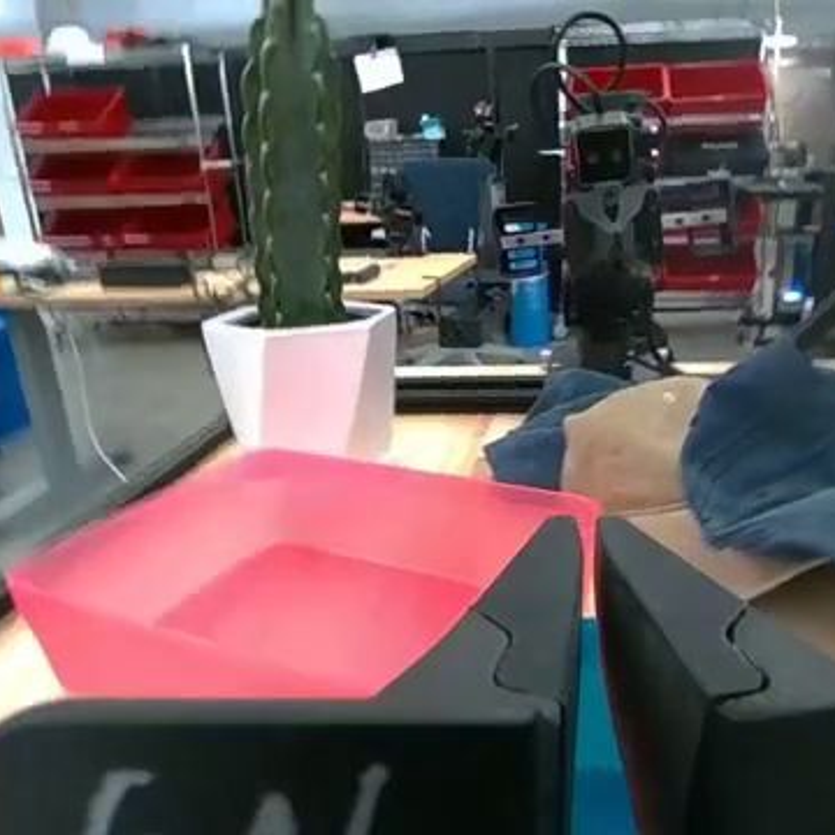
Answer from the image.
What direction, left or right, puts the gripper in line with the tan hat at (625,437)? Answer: Right
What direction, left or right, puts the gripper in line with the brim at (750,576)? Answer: Right
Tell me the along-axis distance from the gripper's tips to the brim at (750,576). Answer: Approx. 25.4 cm
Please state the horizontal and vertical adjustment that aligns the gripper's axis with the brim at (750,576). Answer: 11.2 cm to the right and 15.8 cm down
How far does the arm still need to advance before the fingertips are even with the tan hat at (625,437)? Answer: Approx. 37.9 cm
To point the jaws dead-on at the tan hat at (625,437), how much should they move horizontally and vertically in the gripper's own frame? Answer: 5.9 cm to the right and 12.6 cm down
